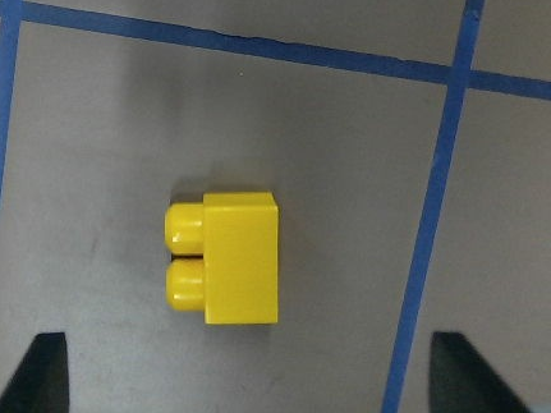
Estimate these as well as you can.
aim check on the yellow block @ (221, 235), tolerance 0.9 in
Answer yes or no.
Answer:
Yes.
